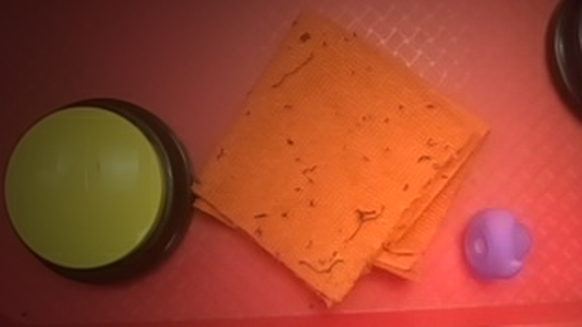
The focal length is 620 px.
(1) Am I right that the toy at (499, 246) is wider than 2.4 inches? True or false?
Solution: False.
